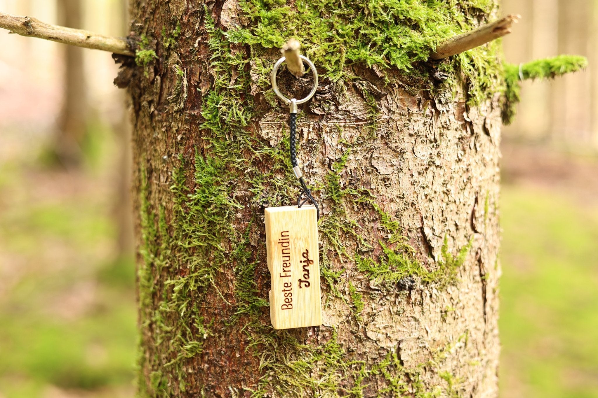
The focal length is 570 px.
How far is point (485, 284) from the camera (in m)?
0.34
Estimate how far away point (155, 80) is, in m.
0.31
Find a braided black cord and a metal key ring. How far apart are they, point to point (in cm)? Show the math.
Braided black cord: pixel (296, 163), depth ≈ 28.0 cm
Metal key ring: pixel (276, 86), depth ≈ 28.0 cm
Gap in the image plane ≈ 4.0 cm
Depth gap = 28.0 − 28.0 = 0.0 cm
Straight-line distance = √(gap in the image plane² + depth gap²) = √(4.0² + 0.0²) = 4.0 cm
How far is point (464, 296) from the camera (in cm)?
32.3
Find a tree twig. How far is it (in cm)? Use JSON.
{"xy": [475, 37], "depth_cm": 25.1}
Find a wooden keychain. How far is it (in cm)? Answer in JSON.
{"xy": [295, 239], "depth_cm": 28.3}
